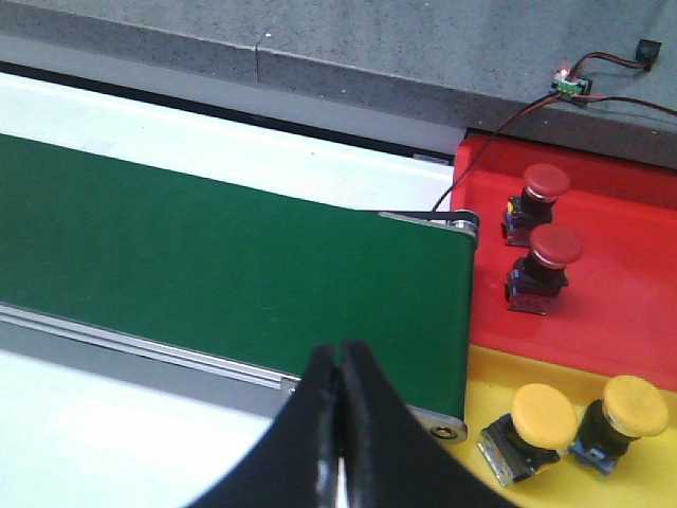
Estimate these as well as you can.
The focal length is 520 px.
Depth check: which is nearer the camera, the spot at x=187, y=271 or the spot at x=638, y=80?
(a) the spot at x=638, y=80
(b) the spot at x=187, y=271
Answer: b
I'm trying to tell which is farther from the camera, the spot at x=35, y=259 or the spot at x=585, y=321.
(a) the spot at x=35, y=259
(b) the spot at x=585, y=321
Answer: b
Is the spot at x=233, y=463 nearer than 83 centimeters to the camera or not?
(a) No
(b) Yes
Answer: b
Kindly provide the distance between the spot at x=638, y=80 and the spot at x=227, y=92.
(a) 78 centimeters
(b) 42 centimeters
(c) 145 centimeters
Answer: b
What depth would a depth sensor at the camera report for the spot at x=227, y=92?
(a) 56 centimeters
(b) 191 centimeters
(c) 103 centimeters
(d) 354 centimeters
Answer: a
